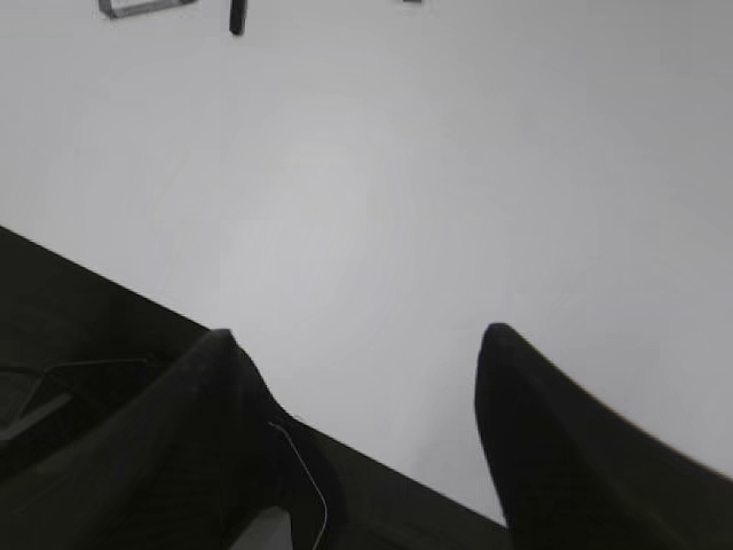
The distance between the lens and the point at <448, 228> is 0.357m.
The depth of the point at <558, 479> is 0.080m.
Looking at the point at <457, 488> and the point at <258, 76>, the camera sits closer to the point at <457, 488>.
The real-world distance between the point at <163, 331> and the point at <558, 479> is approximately 1.088m.
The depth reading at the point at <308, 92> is 0.378m.
